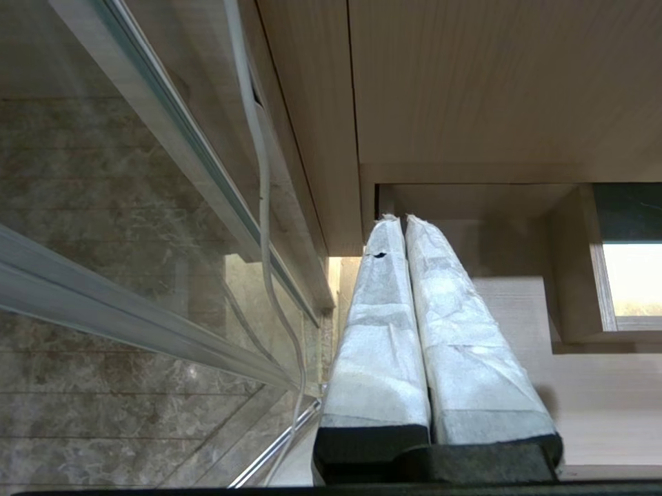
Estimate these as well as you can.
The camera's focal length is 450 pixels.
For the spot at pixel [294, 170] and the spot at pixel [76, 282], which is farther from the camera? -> the spot at pixel [294, 170]
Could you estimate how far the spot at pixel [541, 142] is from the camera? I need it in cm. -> 43.0 cm
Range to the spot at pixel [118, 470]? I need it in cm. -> 82.6 cm
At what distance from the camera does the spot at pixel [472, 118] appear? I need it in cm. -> 39.9 cm
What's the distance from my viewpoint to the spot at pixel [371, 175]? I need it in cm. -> 52.7 cm
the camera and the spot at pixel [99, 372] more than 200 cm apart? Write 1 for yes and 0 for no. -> 0
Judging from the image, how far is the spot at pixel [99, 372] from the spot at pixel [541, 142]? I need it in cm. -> 87.4 cm
